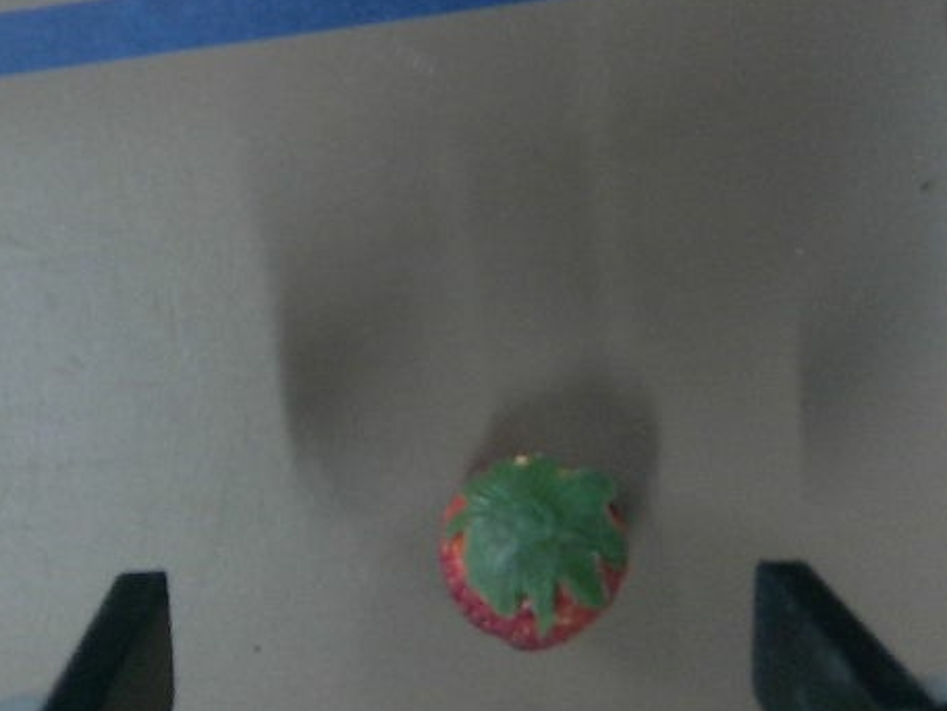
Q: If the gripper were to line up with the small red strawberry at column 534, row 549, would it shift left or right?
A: right
